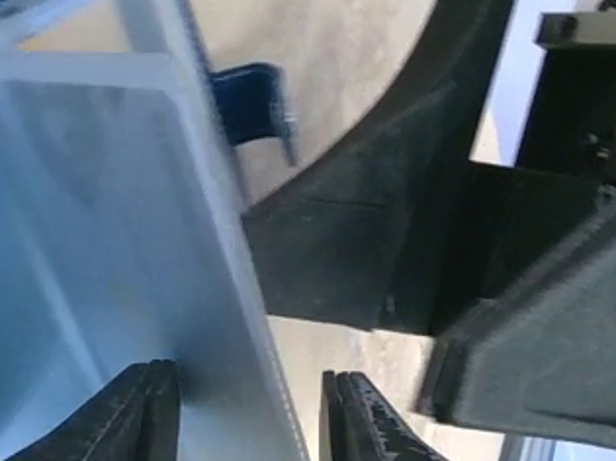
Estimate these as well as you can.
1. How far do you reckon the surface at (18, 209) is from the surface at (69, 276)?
15 millimeters
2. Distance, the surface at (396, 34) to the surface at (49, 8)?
220 millimeters
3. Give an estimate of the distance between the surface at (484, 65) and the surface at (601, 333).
100 millimeters
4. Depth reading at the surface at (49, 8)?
163 millimeters
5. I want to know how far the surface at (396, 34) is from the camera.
361 millimeters
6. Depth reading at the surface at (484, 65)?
218 millimeters
